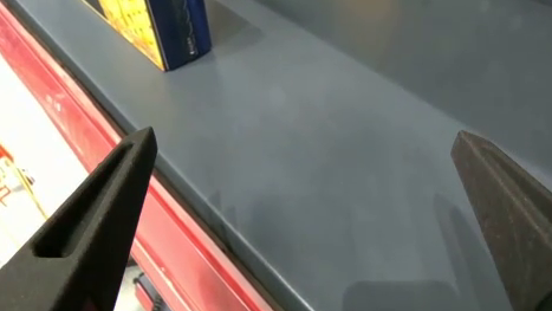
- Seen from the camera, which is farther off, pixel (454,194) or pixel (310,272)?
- Pixel (454,194)
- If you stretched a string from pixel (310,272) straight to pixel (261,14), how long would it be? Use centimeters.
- 19.5 cm
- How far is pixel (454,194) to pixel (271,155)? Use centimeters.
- 8.7 cm
